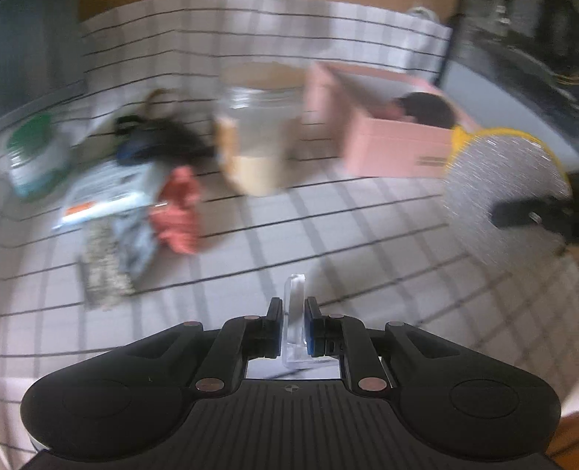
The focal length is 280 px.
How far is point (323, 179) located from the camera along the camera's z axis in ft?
0.885

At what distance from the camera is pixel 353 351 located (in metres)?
0.076

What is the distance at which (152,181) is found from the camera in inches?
7.83

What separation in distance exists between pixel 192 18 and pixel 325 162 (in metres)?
0.274

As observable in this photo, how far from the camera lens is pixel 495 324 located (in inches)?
7.11

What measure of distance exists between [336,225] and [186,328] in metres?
0.170

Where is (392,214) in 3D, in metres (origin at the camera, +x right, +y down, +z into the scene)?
(0.098, -0.019, 0.249)

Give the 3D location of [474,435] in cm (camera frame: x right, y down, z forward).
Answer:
(3.8, 4.1, 3.5)

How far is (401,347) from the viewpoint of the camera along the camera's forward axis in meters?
0.075

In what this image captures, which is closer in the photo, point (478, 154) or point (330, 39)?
point (478, 154)

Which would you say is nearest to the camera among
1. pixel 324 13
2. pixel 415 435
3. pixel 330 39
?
pixel 415 435

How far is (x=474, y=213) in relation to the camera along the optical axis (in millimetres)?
166

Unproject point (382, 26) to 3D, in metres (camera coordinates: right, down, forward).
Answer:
(0.153, -0.346, 0.339)

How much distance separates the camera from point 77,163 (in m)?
0.242

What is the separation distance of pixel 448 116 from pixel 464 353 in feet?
1.185

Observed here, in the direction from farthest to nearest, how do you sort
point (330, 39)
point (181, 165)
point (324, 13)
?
point (330, 39), point (324, 13), point (181, 165)

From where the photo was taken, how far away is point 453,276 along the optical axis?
20.9 cm

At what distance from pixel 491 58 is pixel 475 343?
40.9cm

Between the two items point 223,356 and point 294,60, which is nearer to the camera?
point 223,356

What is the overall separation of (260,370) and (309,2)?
1.477 ft

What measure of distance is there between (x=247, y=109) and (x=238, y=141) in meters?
0.030

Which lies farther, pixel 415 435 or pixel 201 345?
pixel 201 345

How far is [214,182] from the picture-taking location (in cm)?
25.2
